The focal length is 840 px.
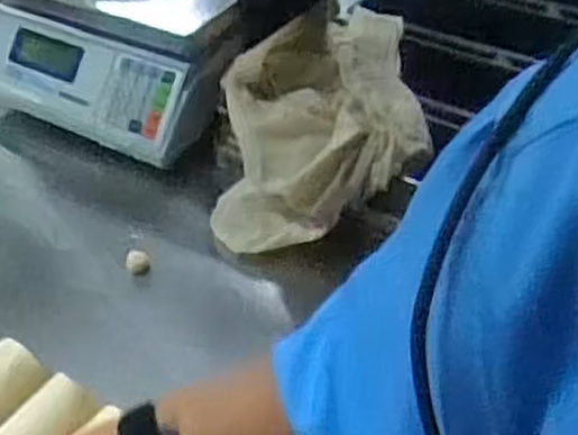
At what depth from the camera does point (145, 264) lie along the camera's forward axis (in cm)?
74.2

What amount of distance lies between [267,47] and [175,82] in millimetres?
144

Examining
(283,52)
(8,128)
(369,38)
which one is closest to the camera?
(283,52)

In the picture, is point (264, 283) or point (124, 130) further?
point (124, 130)

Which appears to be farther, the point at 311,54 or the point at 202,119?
the point at 202,119

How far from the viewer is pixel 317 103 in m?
0.711

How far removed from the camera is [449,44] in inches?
33.35

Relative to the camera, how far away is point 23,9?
0.919 metres

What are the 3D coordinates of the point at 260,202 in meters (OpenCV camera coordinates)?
(-0.025, -0.013, 0.742)

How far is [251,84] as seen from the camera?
0.717 metres

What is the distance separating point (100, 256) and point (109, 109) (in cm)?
17.8

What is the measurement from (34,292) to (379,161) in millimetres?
329

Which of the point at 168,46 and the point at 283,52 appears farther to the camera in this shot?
the point at 168,46

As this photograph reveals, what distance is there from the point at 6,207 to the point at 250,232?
287 millimetres

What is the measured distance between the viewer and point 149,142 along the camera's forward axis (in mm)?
839

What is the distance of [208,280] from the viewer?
29.26 inches

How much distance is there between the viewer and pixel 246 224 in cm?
74.7

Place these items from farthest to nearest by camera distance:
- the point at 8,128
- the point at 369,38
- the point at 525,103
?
the point at 8,128 > the point at 369,38 > the point at 525,103

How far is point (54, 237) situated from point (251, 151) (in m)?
0.227

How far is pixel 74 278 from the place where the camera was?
77.1 centimetres

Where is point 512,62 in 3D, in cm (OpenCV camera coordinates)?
(21.9, -15.2, 82.7)

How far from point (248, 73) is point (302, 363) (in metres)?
0.350

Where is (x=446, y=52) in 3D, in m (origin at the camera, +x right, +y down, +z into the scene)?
(0.155, -0.163, 0.831)
